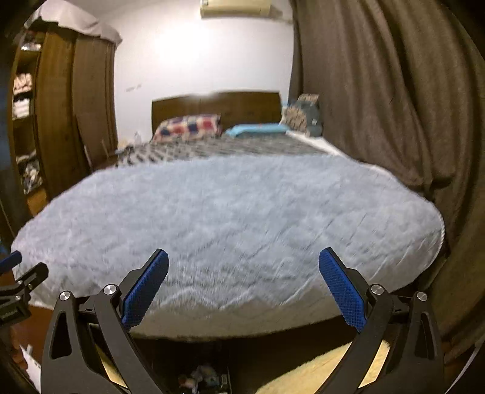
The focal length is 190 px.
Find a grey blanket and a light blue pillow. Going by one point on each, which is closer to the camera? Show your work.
Grey blanket: at (243, 227), depth ≈ 35.7 cm
Light blue pillow: at (239, 130), depth ≈ 160.9 cm
Depths: 35.7 < 160.9
Closer: grey blanket
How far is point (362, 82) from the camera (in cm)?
79.7
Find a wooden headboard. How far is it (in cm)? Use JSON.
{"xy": [236, 107], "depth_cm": 185.3}
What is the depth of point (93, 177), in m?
0.745
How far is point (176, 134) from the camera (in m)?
1.570
